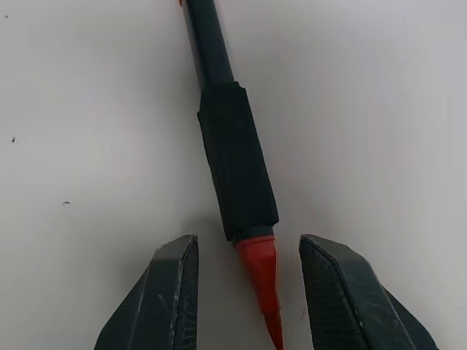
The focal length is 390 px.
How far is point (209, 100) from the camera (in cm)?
11.5
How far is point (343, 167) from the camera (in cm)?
12.7
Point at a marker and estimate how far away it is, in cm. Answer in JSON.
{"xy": [248, 207], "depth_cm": 10.6}
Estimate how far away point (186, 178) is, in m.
0.122
